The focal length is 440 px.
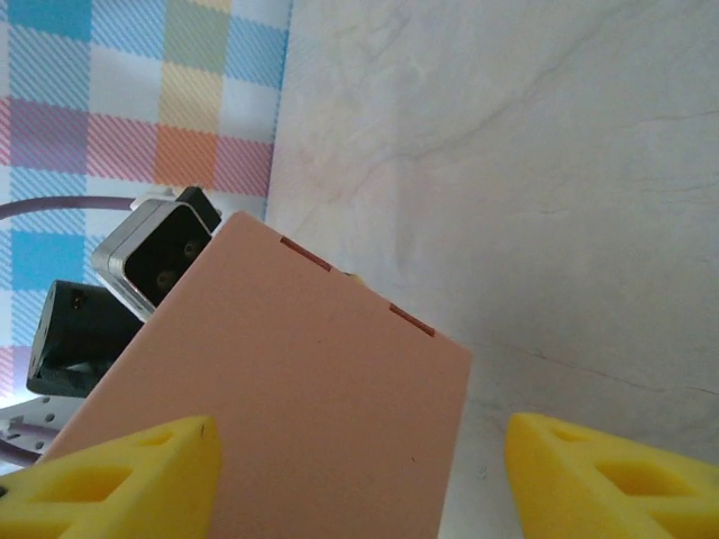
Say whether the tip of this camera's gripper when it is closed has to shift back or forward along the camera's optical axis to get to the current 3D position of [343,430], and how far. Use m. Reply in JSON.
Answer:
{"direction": "forward", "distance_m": 0.046}

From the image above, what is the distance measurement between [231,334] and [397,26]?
0.351m

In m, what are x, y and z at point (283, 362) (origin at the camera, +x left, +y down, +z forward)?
(0.023, 0.029, 0.141)

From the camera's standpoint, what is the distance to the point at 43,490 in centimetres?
6.4

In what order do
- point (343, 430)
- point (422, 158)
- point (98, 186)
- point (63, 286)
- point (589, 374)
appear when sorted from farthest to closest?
point (98, 186)
point (422, 158)
point (63, 286)
point (589, 374)
point (343, 430)

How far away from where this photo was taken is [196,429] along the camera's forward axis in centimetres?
8.3

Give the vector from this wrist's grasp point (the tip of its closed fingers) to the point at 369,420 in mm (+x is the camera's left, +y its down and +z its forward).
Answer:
(-3, 14, 51)

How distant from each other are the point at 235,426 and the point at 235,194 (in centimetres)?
64.1

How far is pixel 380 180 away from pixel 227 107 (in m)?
0.395

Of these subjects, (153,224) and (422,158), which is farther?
(422,158)

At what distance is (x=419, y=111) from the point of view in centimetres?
35.3

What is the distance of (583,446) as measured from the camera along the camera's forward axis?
0.074 metres

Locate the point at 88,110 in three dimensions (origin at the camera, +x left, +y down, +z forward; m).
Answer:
(0.366, -0.221, 0.601)

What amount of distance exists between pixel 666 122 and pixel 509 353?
5.59 inches

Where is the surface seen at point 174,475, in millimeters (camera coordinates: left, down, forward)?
(30, 34, 74)

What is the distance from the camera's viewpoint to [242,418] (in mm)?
128

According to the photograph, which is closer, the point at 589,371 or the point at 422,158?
the point at 589,371

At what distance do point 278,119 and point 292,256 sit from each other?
60.3 cm

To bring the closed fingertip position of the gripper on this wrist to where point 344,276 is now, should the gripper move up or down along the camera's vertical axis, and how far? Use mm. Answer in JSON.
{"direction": "up", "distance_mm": 33}

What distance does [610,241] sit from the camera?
0.697 ft

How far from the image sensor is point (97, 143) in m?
0.616

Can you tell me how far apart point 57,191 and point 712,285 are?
2.356ft

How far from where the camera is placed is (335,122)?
488 mm

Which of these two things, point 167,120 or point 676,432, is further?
point 167,120

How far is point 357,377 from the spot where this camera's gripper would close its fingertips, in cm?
5.6

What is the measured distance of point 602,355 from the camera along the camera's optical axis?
0.701 feet

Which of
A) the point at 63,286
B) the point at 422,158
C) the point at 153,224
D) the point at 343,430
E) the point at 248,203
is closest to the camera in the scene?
the point at 343,430
